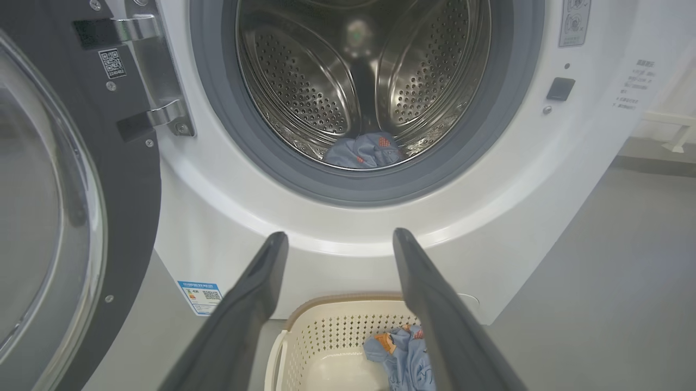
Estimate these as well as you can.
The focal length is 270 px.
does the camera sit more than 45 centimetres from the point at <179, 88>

Nope.

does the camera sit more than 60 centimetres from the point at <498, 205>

Nope.

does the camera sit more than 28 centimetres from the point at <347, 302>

Yep.

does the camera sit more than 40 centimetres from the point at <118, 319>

Nope.

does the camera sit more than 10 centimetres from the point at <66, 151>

Yep.

